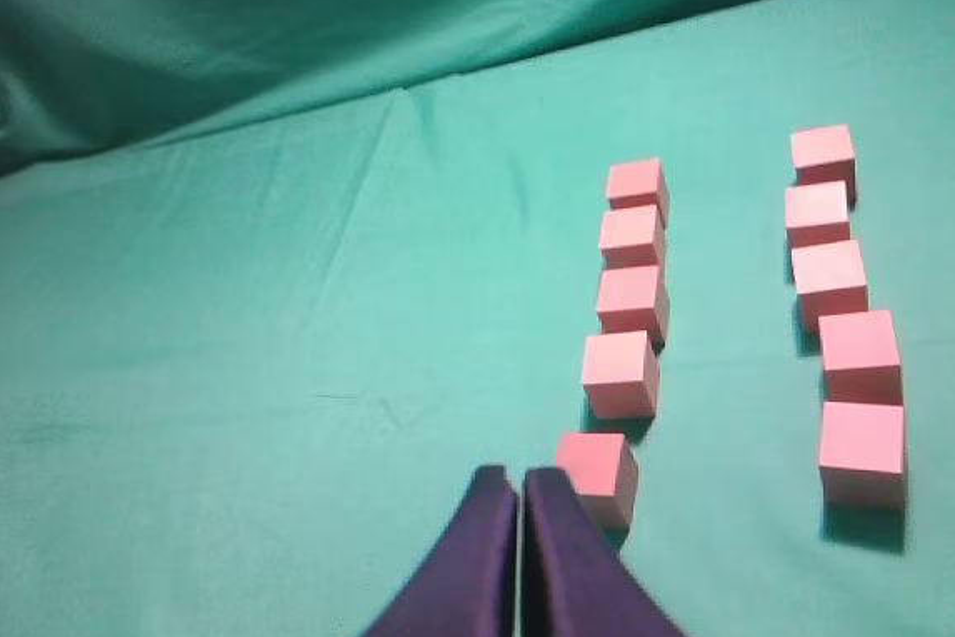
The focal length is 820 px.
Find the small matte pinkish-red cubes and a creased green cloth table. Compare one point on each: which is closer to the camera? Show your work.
Small matte pinkish-red cubes: at (625, 374), depth ≈ 38.2 cm
Creased green cloth table: at (234, 412), depth ≈ 49.5 cm
Comparison: 38.2 < 49.5
Closer: small matte pinkish-red cubes
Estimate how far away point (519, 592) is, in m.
0.110
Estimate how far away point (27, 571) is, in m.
0.454
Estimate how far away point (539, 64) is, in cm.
68.3
